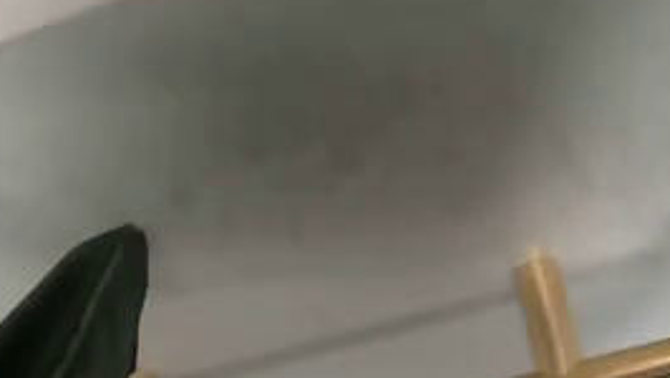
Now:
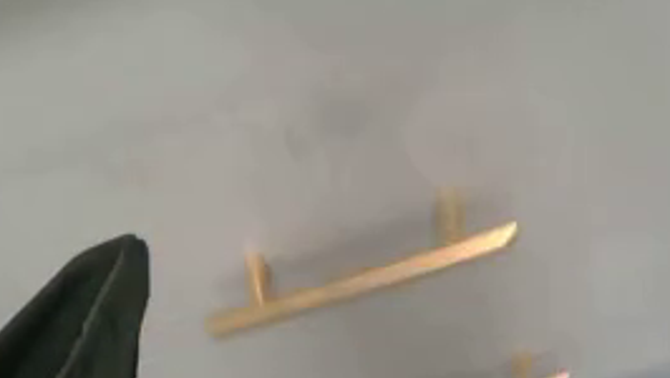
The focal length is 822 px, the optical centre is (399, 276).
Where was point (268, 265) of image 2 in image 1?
hidden
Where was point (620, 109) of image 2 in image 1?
out of view
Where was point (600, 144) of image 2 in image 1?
out of view
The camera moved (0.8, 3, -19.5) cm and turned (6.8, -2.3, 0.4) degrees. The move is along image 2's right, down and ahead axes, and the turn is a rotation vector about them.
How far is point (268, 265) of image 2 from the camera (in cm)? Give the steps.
Same point in image 1: hidden, so can't triangulate
Estimated depth: about 37.7 cm
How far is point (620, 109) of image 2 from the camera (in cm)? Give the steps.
Same point in image 1: out of view, so can't triangulate
Estimated depth: about 33.7 cm
